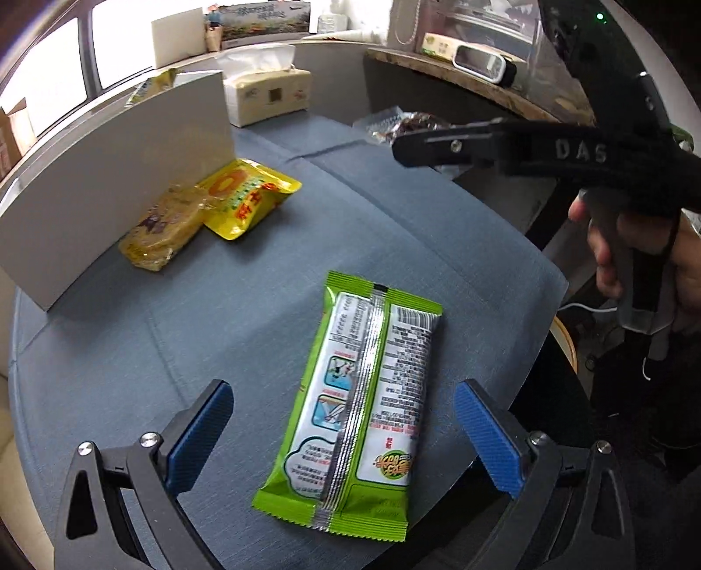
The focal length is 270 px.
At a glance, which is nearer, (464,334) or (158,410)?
(158,410)

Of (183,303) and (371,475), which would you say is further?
(183,303)

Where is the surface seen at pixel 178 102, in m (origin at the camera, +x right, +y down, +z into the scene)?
(-0.155, -0.187, 0.160)

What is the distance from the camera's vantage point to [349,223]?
0.22 metres

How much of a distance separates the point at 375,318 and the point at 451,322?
58mm

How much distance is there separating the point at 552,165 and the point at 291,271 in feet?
0.56

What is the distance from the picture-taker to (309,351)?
16.0 centimetres

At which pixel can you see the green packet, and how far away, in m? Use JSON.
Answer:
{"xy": [355, 404], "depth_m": 0.134}

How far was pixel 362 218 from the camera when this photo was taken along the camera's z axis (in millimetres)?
226

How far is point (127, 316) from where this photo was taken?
15.8cm

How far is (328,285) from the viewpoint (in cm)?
17.5

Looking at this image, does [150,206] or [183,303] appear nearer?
[183,303]

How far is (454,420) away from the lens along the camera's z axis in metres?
0.14

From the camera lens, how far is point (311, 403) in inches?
5.22

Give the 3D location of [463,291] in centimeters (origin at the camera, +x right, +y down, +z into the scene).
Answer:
(9.1, -0.9, 19.4)

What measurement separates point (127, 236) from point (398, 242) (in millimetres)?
249

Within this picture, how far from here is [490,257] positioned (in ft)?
0.72

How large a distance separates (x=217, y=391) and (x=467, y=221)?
25.5 cm
